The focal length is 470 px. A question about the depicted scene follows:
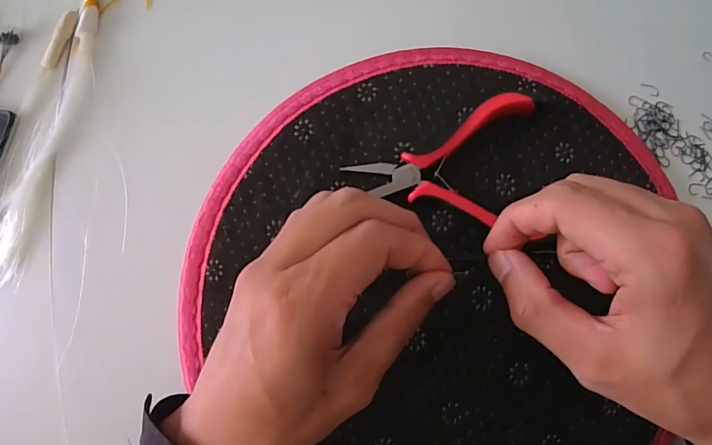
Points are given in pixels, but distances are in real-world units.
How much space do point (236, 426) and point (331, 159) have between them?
0.150m

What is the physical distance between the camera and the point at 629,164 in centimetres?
23.3

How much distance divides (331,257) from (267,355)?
1.60 inches

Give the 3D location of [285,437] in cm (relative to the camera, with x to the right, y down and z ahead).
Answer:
(-2.7, 8.2, 16.6)

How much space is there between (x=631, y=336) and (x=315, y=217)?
0.410ft

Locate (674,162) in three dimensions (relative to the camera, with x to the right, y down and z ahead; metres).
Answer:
(0.198, -0.047, 0.244)

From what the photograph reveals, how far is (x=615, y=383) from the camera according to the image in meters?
0.144

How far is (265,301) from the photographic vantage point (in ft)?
0.512

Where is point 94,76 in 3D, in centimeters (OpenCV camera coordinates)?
(-19.3, -12.0, 30.5)

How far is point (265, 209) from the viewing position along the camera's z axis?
9.99 inches

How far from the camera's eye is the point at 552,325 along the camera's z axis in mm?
161

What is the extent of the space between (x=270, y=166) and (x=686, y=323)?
216mm

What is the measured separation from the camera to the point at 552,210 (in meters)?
0.155

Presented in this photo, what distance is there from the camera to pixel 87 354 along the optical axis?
0.268m

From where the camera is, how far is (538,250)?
7.26 inches

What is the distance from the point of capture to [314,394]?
0.163 metres
